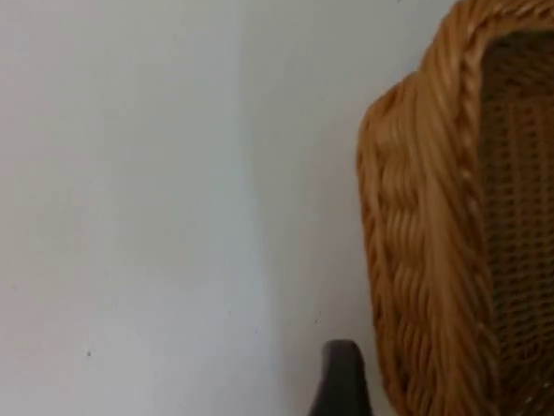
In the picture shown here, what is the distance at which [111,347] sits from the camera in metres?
0.170

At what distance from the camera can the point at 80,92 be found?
166mm

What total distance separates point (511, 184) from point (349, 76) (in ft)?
0.265

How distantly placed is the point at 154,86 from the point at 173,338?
7.8cm

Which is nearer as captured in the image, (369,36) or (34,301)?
(34,301)

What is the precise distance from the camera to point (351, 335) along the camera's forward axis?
0.223m

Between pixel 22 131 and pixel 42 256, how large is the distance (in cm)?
3.4

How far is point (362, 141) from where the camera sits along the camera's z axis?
21.1 cm

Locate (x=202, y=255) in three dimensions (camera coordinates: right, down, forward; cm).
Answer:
(-2.4, 1.5, 18.6)

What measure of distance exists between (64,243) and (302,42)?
108 millimetres

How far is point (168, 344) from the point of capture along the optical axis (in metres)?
0.180

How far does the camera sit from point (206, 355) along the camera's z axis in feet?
0.613

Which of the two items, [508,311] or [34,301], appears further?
[508,311]

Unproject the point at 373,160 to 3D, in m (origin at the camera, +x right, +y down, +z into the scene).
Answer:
(0.034, -0.017, 0.202)

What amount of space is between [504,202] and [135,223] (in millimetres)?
149

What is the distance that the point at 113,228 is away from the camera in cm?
17.0

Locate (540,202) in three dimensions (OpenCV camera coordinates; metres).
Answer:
(0.112, -0.002, 0.243)

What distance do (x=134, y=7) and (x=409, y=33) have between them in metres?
0.117

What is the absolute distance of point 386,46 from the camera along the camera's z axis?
232mm

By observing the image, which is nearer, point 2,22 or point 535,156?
point 2,22

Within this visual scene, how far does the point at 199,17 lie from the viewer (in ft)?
0.615
